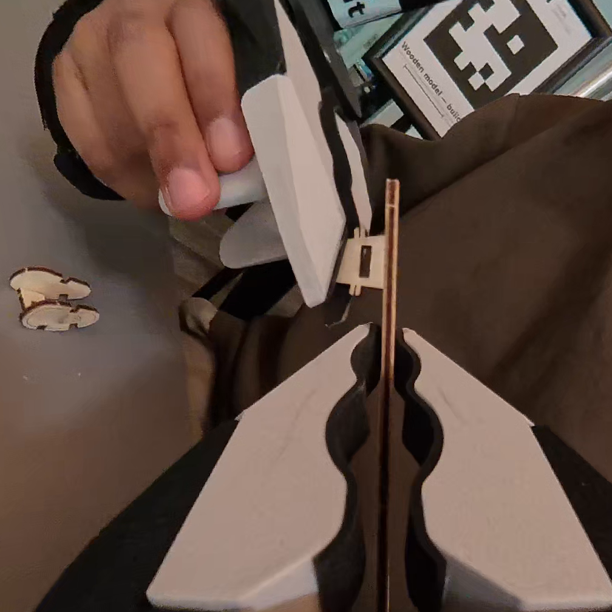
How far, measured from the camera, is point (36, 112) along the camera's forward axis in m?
0.33

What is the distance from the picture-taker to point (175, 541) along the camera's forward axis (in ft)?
0.24

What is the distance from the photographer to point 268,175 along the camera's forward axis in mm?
147

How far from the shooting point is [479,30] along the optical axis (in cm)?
80.4

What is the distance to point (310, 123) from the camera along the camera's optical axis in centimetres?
15.5

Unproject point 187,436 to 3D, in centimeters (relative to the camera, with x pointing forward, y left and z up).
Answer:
(24.8, 5.6, -6.6)

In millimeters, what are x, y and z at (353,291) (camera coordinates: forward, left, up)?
(141, -15, 3)

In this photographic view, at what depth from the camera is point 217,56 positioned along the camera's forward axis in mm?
171

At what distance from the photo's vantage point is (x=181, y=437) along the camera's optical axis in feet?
0.80

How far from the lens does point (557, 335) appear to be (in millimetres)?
290

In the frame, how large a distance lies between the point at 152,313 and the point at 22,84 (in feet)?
0.52

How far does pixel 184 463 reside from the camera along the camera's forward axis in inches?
3.44

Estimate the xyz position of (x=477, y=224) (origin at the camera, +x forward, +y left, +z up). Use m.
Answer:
(0.358, -0.129, 0.058)
